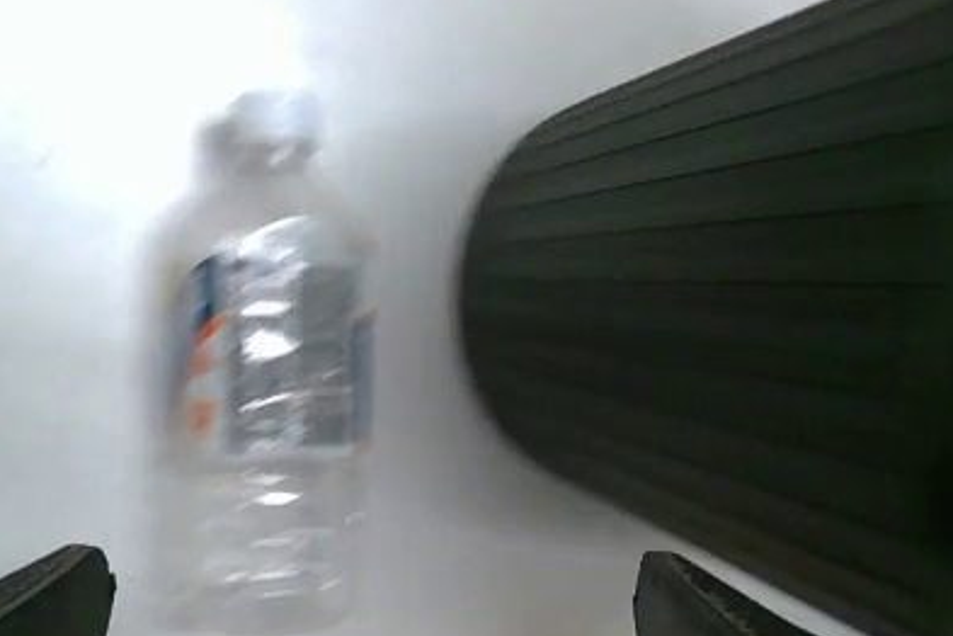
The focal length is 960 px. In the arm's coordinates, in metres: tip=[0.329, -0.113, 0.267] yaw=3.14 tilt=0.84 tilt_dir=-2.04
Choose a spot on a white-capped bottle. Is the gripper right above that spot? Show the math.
White-capped bottle: pixel (270, 355)
Spot straight below the gripper: (108, 416)
Gap right in the picture ≈ 0.046 m
Gap up in the picture ≈ 0.025 m
Picture right, in the arm's axes = (cos(yaw), sin(yaw)) = (cos(3.14), sin(3.14)) = (-1.000, 0.002)
Picture up, in the arm's axes = (-sin(yaw), cos(yaw)) = (-0.002, -1.000)
Move = gap right * picture right + gap up * picture up = 0.046 * (-1.000, 0.002) + 0.025 * (-0.002, -1.000) = (-0.046, -0.025) m
Target = tip + move = (0.329, -0.113) + (-0.046, -0.025) = (0.283, -0.138) m
Distance to move = sqrt((-0.046)^2 + (-0.025)^2) = 0.052 m
Lined up (within 0.02 m)? 0.052 >= 0.02, so no
